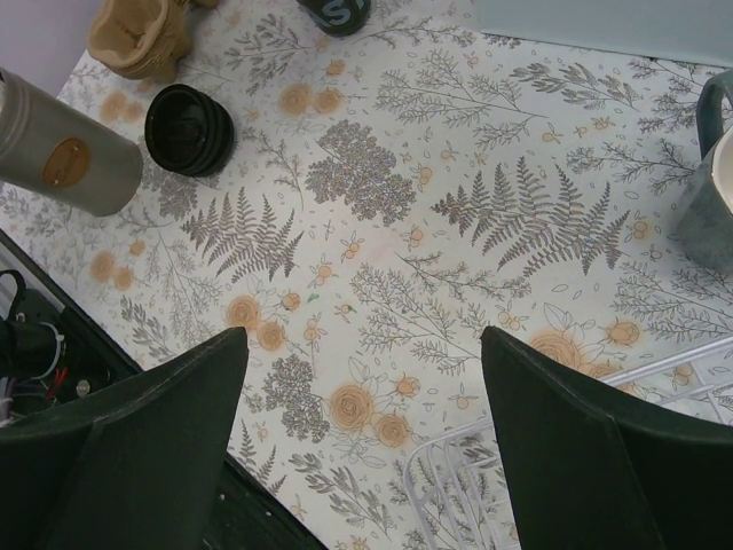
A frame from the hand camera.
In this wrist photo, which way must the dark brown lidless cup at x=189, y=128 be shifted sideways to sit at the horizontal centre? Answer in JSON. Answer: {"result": "right"}
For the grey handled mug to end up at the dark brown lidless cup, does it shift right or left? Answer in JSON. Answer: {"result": "left"}
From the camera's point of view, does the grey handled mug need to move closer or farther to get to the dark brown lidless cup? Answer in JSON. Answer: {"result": "farther"}
